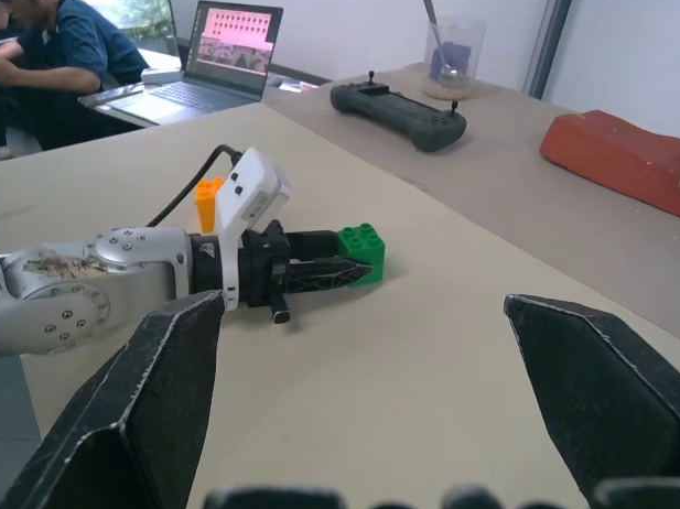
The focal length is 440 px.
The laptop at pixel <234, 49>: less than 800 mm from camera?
No
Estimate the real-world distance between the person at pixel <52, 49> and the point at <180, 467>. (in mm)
The distance is about 1425 mm.
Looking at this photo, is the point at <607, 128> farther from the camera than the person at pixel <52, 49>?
No
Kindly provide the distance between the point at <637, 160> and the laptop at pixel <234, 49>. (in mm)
I'd say 976 mm.
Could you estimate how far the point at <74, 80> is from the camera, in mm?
The camera is 1072 mm from the point at <74, 80>.
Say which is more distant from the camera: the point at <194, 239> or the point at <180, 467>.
The point at <194, 239> is more distant.
